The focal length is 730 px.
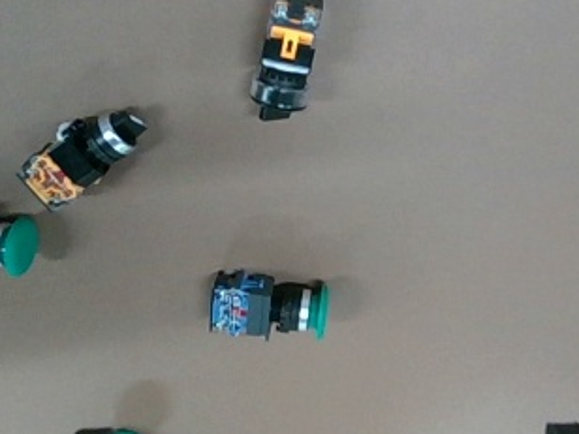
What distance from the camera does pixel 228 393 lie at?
56.1cm

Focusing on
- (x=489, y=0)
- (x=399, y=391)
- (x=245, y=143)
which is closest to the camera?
(x=489, y=0)

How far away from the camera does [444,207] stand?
1.600 feet

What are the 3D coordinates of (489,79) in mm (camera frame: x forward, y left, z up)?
(448, -127, 87)

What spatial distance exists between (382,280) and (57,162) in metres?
0.226

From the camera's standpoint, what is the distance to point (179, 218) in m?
0.500

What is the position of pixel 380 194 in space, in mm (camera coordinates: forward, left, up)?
(486, -62, 15)

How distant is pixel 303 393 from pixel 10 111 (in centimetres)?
28.4

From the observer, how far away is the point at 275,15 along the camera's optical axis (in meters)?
0.409

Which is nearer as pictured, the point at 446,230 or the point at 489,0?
the point at 489,0

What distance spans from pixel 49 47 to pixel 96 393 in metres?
0.258

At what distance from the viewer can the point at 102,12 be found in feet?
1.454

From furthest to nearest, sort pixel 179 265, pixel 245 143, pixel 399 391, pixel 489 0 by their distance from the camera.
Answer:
pixel 399 391 → pixel 179 265 → pixel 245 143 → pixel 489 0

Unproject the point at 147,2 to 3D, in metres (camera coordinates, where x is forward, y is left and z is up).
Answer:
(0.439, 0.084, 0.128)

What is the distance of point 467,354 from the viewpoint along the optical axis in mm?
538

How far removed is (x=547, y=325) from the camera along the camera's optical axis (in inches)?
20.66

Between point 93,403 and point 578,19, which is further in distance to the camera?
point 93,403

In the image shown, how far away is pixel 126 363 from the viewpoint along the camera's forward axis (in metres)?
0.553

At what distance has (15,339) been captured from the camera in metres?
0.547

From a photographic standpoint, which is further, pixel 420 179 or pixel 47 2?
pixel 420 179

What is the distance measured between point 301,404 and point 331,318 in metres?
0.080

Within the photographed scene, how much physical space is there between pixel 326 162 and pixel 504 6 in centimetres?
15.0

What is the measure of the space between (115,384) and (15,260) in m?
0.130
